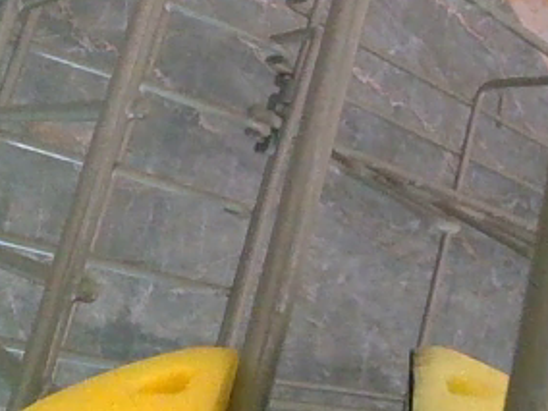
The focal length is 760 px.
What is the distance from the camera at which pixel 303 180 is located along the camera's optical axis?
0.088 m

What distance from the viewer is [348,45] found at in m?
0.087

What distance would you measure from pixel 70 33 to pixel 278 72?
0.091 meters

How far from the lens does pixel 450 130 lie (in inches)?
16.24

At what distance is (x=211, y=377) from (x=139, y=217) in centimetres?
22.3

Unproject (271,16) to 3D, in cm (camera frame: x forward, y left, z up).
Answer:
(33.6, 0.1, 8.5)

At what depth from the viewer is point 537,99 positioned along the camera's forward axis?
460 millimetres

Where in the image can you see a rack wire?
[259, 377]

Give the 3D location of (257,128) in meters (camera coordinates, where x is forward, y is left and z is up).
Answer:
(0.330, 0.007, 0.034)

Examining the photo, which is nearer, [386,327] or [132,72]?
[132,72]

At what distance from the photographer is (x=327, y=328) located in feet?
1.204

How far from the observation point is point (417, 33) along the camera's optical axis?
393 millimetres

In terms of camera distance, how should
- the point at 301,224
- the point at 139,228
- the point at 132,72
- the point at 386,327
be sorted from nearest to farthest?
1. the point at 301,224
2. the point at 132,72
3. the point at 139,228
4. the point at 386,327

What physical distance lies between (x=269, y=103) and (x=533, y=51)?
21.3cm

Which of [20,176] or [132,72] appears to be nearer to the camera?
[132,72]

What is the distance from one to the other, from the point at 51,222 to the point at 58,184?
0.014m

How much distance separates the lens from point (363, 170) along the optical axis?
1.218ft

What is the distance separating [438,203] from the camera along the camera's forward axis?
0.404 metres
